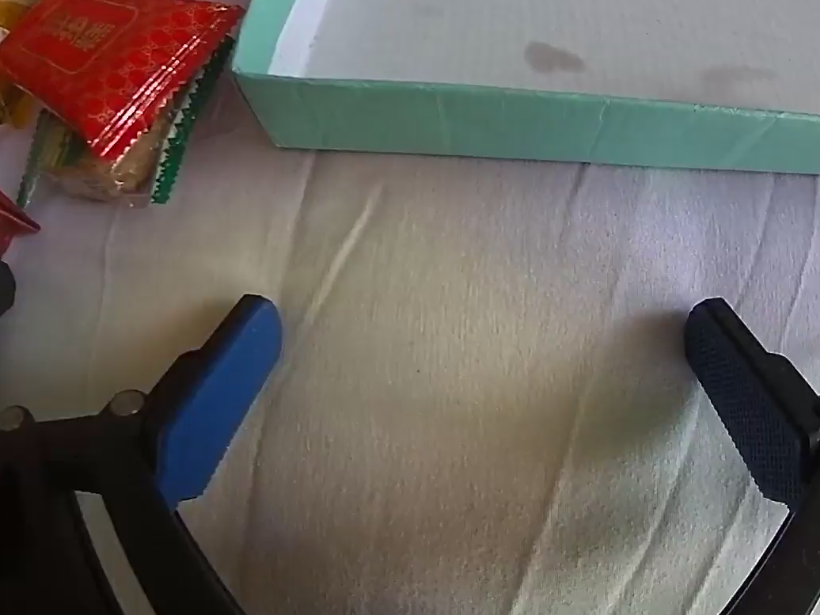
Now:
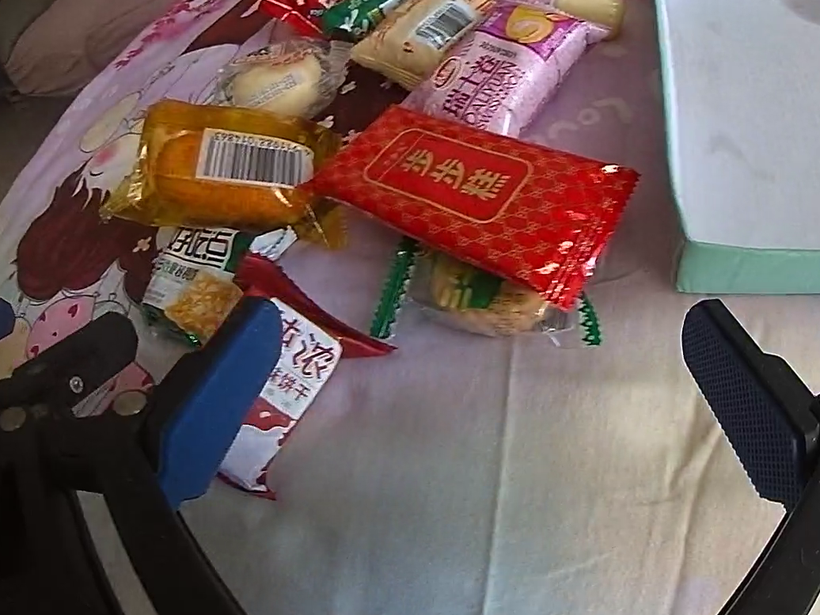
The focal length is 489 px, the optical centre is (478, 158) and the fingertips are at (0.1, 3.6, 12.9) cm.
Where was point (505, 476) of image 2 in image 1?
[94, 343]
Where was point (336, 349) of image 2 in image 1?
out of view
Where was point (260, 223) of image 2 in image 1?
out of view
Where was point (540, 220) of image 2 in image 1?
[117, 65]
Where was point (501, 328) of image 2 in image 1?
[98, 189]
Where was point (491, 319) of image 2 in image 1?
[83, 177]
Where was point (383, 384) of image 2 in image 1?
[14, 251]
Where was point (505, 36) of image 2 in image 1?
out of view
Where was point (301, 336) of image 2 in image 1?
out of view
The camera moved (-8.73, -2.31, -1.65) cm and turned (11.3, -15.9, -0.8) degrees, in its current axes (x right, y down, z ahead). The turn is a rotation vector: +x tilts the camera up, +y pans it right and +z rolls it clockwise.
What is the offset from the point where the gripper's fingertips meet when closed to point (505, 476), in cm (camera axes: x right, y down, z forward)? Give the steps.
In image 1: (94, 343)
Lens distortion: too large to triangulate
Depth by eye ≈ 12.5 cm
Right of the camera ≈ 0.8 cm
Down from the camera ≈ 9.6 cm
Offset = (right, down, depth) − fingertips = (0.8, 9.6, 12.5) − (0.1, 3.6, 12.9) = (0.7, 6.0, -0.4) cm
Would the fingertips close on that exact spot? no
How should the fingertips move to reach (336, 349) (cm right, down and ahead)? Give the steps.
In image 1: out of view, so can't triangulate
Depth by eye ≈ 15.1 cm
Right of the camera ≈ -4.8 cm
Down from the camera ≈ 6.4 cm
Offset = (right, down, depth) − fingertips = (-4.8, 6.4, 15.1) − (0.1, 3.6, 12.9) = (-4.9, 2.8, 2.2) cm
Would the fingertips close on that exact spot? no
